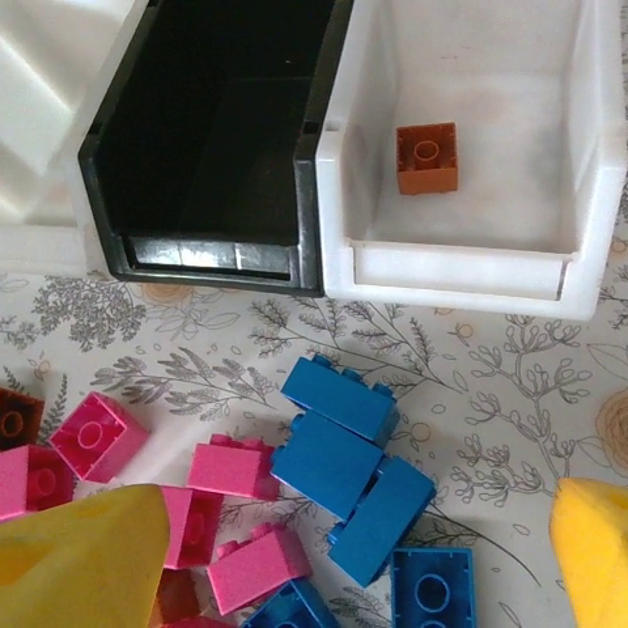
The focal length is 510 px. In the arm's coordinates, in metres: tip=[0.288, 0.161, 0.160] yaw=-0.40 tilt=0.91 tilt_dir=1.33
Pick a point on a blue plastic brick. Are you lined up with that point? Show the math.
Blue plastic brick: at (432, 578)
Where the gripper would land, going straight down: (425, 537)
Error right in the picture ~ 0.002 m
Error up in the picture ~ -0.015 m
Picture right, in the arm's axes = (cos(yaw), sin(yaw)) = (cos(-0.40), sin(-0.40)) = (0.921, -0.389)
Picture up, in the arm's axes = (-sin(yaw), cos(yaw)) = (0.389, 0.921)
Move = error right * picture right + error up * picture up = 0.002 * (0.921, -0.389) + (-0.015) * (0.389, 0.921) = (-0.004, -0.015) m
New position = tip + move = (0.288, 0.161) + (-0.004, -0.015) = (0.284, 0.146) m
Distance to move = sqrt((-0.004)**2 + (-0.015)**2) = 0.016 m
Lined up (within 0.02 m)? 0.016 < 0.02, so yes
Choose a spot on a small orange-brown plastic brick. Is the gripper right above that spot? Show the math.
Small orange-brown plastic brick: at (425, 149)
Where the gripper would land, going straight down: (425, 537)
Error right in the picture ~ 0.018 m
Error up in the picture ~ 0.192 m
Picture right, in the arm's axes = (cos(yaw), sin(yaw)) = (cos(-0.40), sin(-0.40)) = (0.921, -0.389)
Picture up, in the arm's axes = (-sin(yaw), cos(yaw)) = (0.389, 0.921)
Move = error right * picture right + error up * picture up = 0.018 * (0.921, -0.389) + 0.192 * (0.389, 0.921) = (0.091, 0.170) m
New position = tip + move = (0.288, 0.161) + (0.091, 0.170) = (0.379, 0.331) m
Distance to move = sqrt(0.091**2 + 0.170**2) = 0.193 m
Lined up (within 0.02 m)? 0.193 >= 0.02, so no
